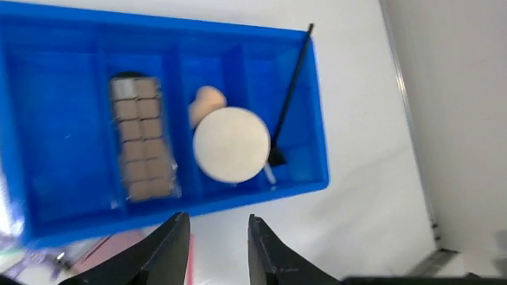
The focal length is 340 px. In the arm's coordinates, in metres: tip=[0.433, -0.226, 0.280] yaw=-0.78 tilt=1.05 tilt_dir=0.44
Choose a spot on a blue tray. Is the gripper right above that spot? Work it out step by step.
Blue tray: pixel (54, 57)
Going straight down, the gripper lands at: (114, 213)
Gap right in the image ≈ -0.057 m
Gap up in the image ≈ 0.159 m
Image right, in the arm's axes = (cos(yaw), sin(yaw)) = (cos(-0.78), sin(-0.78)) = (0.711, -0.703)
Image up, in the arm's axes = (-sin(yaw), cos(yaw)) = (0.703, 0.711)
Move = gap right × image right + gap up × image up = -0.057 × (0.711, -0.703) + 0.159 × (0.703, 0.711) = (0.071, 0.153) m
Goal = tip + move = (0.433, -0.226) + (0.071, 0.153) = (0.504, -0.073) m
Length of the move = √(0.071² + 0.153²) = 0.169 m
Lined up (within 0.02 m)? 0.169 ≥ 0.02, so no
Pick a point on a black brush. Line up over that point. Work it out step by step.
Black brush: pixel (277, 158)
Going straight down, the gripper lands at: (114, 213)
Gap right in the image ≈ 0.230 m
Gap up in the image ≈ 0.076 m
Image right, in the arm's axes = (cos(yaw), sin(yaw)) = (cos(-0.78), sin(-0.78)) = (0.711, -0.703)
Image up, in the arm's axes = (-sin(yaw), cos(yaw)) = (0.703, 0.711)
Move = gap right × image right + gap up × image up = 0.230 × (0.711, -0.703) + 0.076 × (0.703, 0.711) = (0.217, -0.108) m
Goal = tip + move = (0.433, -0.226) + (0.217, -0.108) = (0.650, -0.334) m
Length of the move = √(0.217² + (-0.108)²) = 0.242 m
Lined up before moving (within 0.02 m)? 0.242 ≥ 0.02, so no
